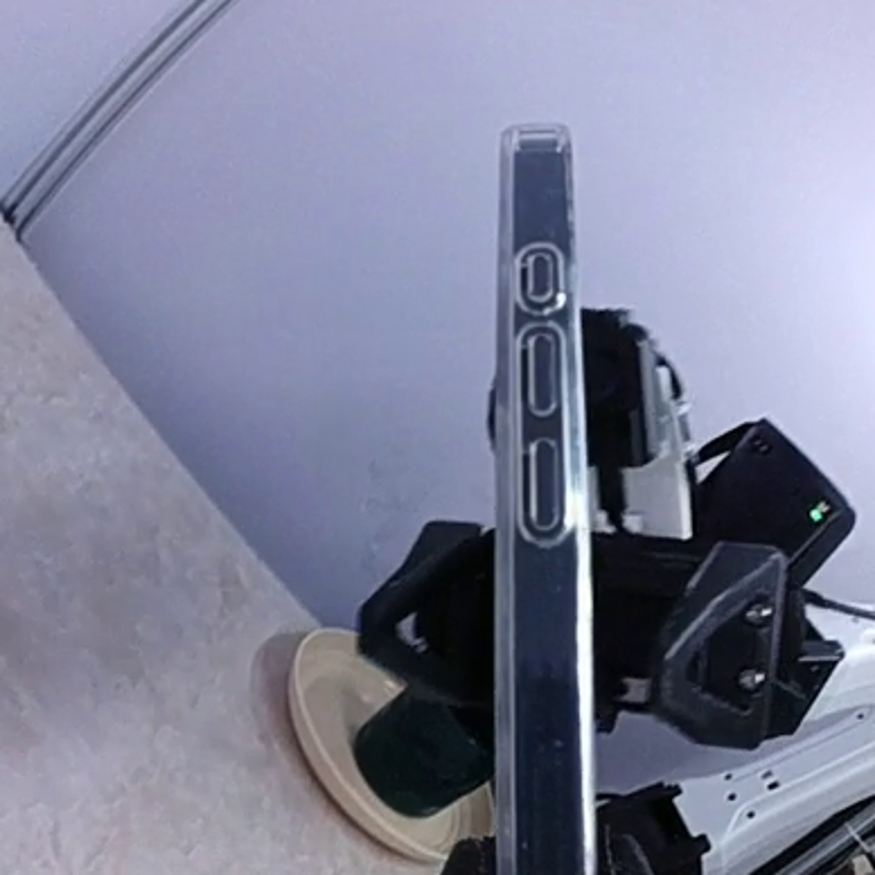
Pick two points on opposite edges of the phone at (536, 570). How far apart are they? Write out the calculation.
Physical size ≈ 1.0 cm
Endpoints: (497, 570), (590, 570)
Size in pixels = 590 − 497 = 93 px
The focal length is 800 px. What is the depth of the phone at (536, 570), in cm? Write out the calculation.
Depth = focal length × physical size / size in pixels = 800 × 1.0 / 93 = 8.6 cm
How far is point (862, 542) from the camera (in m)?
0.684
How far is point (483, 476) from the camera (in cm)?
69.0
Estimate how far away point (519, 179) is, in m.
0.101
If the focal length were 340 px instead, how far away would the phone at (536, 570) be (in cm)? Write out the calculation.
Depth = focal length × physical size / size in pixels = 340 × 1.0 / 93 = 3.7 cm
